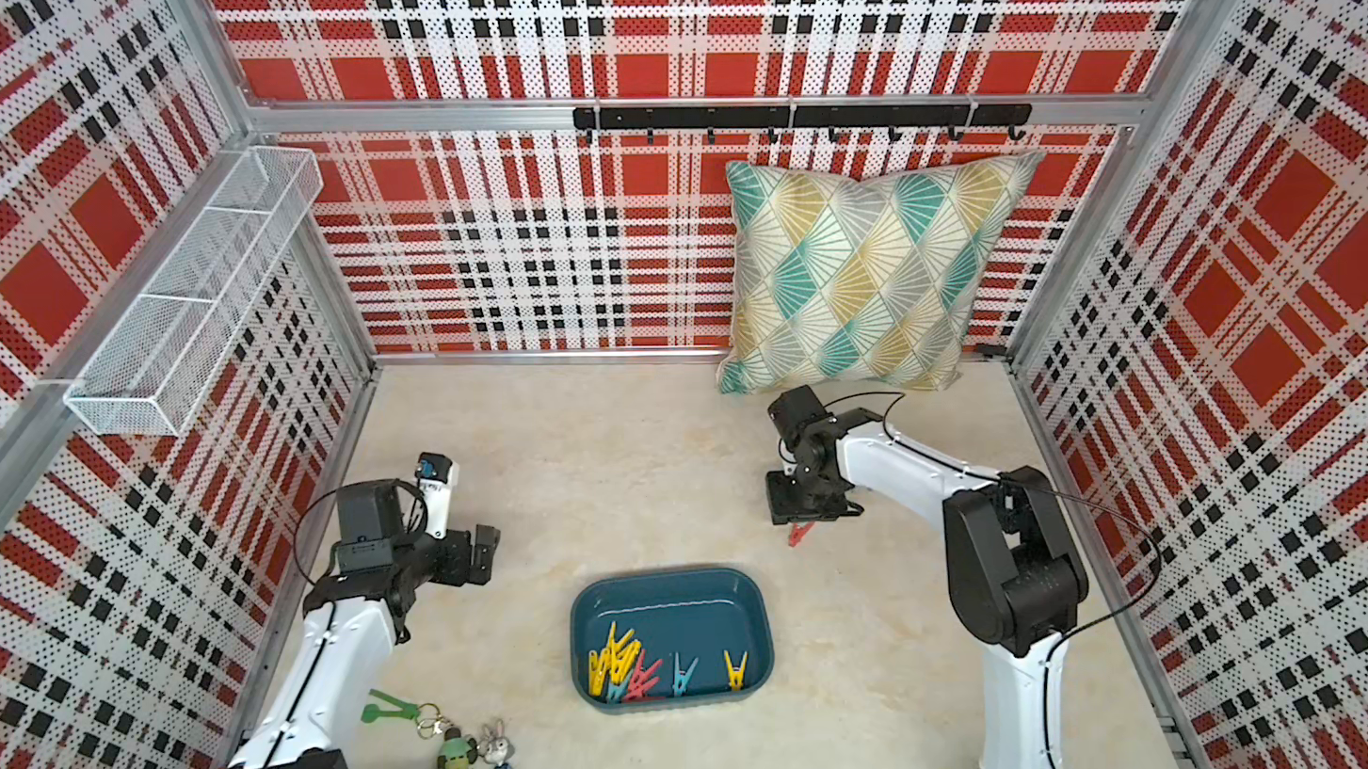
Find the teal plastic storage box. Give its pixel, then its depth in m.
(724, 608), 0.933 m
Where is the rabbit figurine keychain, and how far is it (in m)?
(497, 750), 0.797 m
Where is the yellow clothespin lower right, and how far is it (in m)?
(735, 674), 0.866 m
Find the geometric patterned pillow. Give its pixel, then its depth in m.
(870, 280), 0.956 m
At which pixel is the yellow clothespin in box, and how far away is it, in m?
(615, 661), 0.867 m
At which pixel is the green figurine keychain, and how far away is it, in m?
(460, 751), 0.807 m
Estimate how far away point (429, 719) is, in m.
0.838
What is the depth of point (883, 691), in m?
0.867
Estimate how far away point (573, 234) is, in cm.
110.5
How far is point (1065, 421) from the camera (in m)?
1.152
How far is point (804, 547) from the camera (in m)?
1.004
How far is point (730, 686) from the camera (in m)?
0.861
